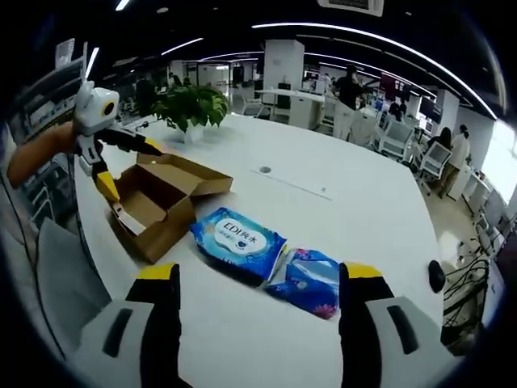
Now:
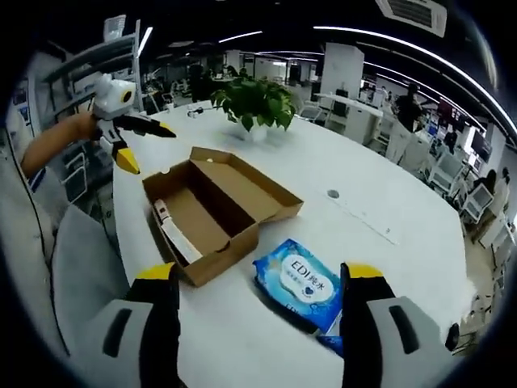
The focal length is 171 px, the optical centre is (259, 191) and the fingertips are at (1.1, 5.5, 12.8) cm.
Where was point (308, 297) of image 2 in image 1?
[242, 249]
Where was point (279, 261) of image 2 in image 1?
[213, 225]
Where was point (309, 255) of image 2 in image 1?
[240, 216]
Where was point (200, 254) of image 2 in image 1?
[145, 227]
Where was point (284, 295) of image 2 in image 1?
[220, 251]
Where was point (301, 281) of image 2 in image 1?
[234, 237]
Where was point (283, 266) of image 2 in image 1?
[217, 228]
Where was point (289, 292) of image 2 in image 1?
[224, 247]
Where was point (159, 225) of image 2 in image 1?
[117, 218]
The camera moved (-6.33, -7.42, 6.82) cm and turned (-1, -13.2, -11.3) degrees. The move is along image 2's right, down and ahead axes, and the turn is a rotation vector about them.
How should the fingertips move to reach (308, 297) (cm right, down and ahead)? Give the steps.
In image 1: (242, 249)
Lens distortion: too large to triangulate
Depth by eye ≈ 23.1 cm
Right of the camera ≈ 8.1 cm
Down from the camera ≈ 17.4 cm
From the fingertips = (right, down, depth) - fingertips = (8.1, 17.4, 23.1) - (1.1, 5.5, 12.8) = (7.0, 11.9, 10.3) cm
Between the fingers? no
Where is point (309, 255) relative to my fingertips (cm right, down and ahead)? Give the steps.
In image 1: (240, 216)
Lens distortion: too large to triangulate
Depth by eye ≈ 30.4 cm
Right of the camera ≈ 9.8 cm
Down from the camera ≈ 12.3 cm
From the fingertips = (right, down, depth) - fingertips = (9.8, 12.3, 30.4) - (1.1, 5.5, 12.8) = (8.7, 6.8, 17.6) cm
Between the fingers? no
